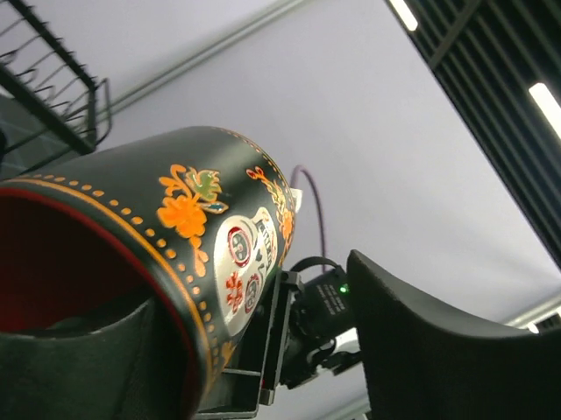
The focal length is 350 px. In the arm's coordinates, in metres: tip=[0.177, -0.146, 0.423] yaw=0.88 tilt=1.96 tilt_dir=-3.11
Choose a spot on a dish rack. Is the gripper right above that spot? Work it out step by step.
Dish rack: pixel (53, 122)
Spot straight below the gripper: (273, 253)
Error right in the picture ≈ -0.211 m
Error up in the picture ≈ 0.230 m
Picture right, in the arm's axes = (cos(yaw), sin(yaw)) = (cos(0.88), sin(0.88)) = (0.637, 0.771)
Picture up, in the arm's axes = (-sin(yaw), cos(yaw)) = (-0.771, 0.637)
Move = error right * picture right + error up * picture up = -0.211 * (0.637, 0.771) + 0.230 * (-0.771, 0.637) = (-0.312, -0.016) m
New position = tip + move = (0.177, -0.146) + (-0.312, -0.016) = (-0.135, -0.162) m
Distance to move = sqrt((-0.312)^2 + (-0.016)^2) = 0.312 m
Lined up (within 0.02 m)? 0.312 >= 0.02, so no
